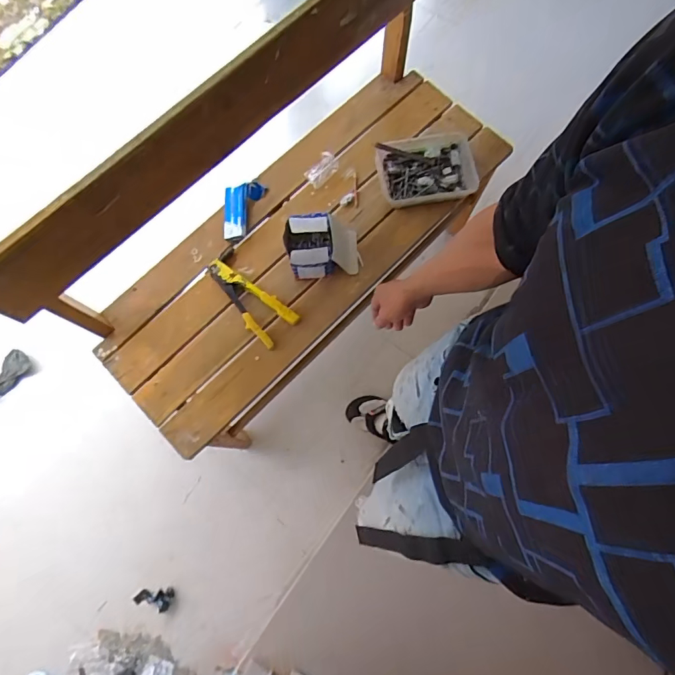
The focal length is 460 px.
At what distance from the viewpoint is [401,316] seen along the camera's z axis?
752 mm

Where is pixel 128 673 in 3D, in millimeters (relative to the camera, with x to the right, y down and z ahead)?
(-567, 910, 1244)

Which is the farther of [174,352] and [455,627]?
[455,627]

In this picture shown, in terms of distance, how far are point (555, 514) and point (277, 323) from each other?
846mm

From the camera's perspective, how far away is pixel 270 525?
1.356 m

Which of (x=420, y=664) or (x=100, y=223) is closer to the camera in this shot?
(x=100, y=223)

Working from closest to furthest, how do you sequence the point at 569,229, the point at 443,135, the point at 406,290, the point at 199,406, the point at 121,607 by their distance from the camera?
the point at 569,229 → the point at 406,290 → the point at 199,406 → the point at 443,135 → the point at 121,607

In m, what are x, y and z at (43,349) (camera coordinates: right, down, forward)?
(-0.948, 0.037, 1.480)

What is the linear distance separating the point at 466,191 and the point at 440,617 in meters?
1.171

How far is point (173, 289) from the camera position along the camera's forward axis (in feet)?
3.647

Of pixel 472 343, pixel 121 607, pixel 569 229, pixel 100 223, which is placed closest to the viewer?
pixel 569 229

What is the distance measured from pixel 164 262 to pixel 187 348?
24.0 centimetres

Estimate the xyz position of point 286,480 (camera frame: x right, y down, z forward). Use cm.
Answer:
(-15.5, 43.1, 138.6)

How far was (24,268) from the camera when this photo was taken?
74.8cm

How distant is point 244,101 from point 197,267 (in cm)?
40.6

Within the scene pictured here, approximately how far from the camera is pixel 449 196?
44.00 inches

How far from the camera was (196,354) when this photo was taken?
1.038 meters

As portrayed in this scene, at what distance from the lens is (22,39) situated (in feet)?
6.508

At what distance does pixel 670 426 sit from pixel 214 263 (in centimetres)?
100.2

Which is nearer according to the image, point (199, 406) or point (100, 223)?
point (100, 223)

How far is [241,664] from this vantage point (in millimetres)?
1223

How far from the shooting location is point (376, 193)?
115.8 cm

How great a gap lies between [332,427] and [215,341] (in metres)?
0.534
